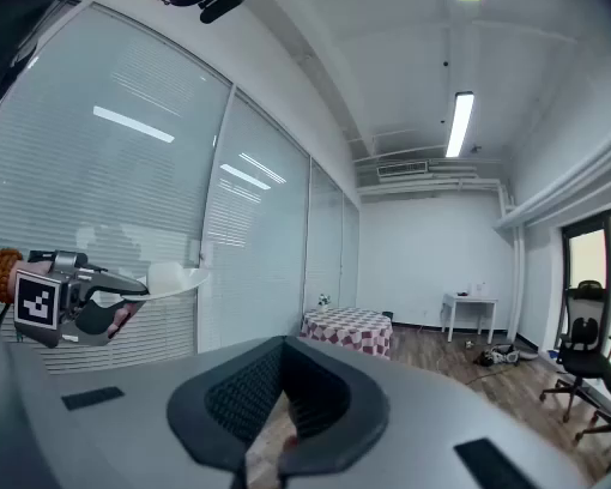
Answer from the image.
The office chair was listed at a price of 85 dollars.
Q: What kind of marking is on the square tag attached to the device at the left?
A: It has a black-and-white blocky marker pattern.
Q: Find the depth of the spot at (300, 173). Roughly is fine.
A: Approx. 1.7 meters.
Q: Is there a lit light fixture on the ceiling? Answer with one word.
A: Yes
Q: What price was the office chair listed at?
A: 85 dollars
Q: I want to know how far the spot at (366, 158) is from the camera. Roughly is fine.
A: Approx. 3.1 meters.
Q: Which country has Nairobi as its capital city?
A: Nairobi is the capital of Kenya.
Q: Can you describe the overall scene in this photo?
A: The photo shows a white-walled room with a wood-look floor and a row of large glass panels on the left, seen past a gripper in the foreground. A hand at the left holds a second gripper device, and farther back are a cloth-covered table, a white table and a dark office chair. A long ceiling light and white pipes are also visible.
